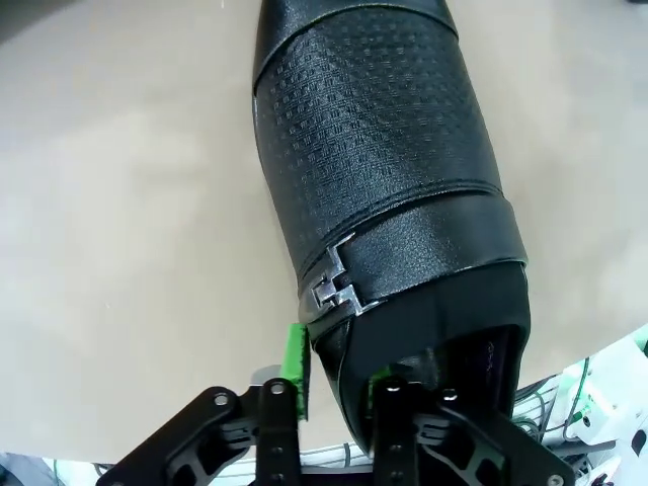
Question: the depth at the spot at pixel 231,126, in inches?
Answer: 6.3

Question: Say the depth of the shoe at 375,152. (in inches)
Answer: 4.4

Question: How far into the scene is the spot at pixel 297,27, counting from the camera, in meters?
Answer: 0.117

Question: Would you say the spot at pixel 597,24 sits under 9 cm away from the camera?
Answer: no

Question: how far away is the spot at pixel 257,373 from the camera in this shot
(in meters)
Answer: 0.195

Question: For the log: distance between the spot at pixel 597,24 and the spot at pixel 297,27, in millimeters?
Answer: 206

